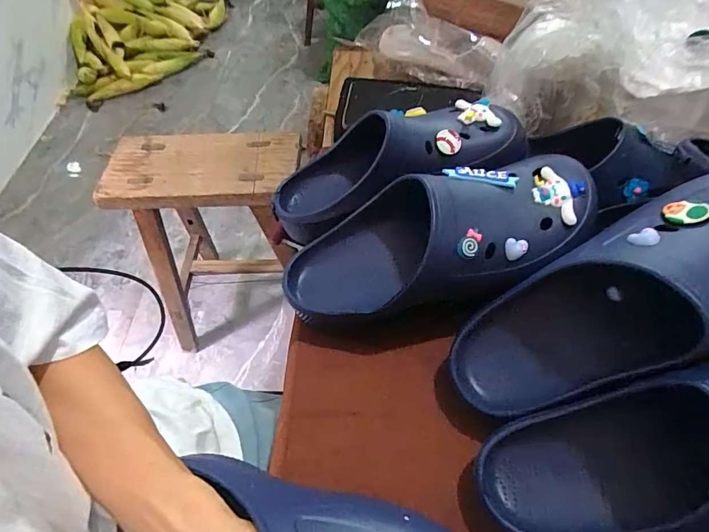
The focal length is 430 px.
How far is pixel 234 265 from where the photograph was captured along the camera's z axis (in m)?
1.070

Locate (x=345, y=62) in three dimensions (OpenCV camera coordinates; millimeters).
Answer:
(-15, -335, 712)

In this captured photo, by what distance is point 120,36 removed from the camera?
223.9 cm

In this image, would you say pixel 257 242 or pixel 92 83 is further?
pixel 92 83

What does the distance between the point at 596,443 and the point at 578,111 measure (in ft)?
1.186

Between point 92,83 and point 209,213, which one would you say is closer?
point 209,213

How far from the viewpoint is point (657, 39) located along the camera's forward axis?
1.422 feet

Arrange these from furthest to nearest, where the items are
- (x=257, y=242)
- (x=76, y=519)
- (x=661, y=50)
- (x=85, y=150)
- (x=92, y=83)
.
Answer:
(x=92, y=83), (x=85, y=150), (x=257, y=242), (x=661, y=50), (x=76, y=519)

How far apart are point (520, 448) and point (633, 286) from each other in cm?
15.5

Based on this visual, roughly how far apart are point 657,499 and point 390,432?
0.618ft

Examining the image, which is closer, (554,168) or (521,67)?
(554,168)

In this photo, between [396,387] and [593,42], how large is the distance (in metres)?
0.398

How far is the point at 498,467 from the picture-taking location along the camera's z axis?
12.79 inches

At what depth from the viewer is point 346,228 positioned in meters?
0.431

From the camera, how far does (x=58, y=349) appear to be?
0.317m

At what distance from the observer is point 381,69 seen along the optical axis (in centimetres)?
68.5

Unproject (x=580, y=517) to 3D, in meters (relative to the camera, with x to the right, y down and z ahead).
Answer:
(0.148, 0.164, 0.283)

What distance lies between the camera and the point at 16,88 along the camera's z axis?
1703 millimetres

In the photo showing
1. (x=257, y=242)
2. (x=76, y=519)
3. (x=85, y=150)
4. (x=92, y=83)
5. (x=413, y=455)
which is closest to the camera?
(x=76, y=519)

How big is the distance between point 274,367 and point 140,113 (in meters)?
1.436

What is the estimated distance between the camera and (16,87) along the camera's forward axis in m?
1.706

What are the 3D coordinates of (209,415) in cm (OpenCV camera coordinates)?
(-15.5, 15.9, 46.0)

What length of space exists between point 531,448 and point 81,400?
0.325 m
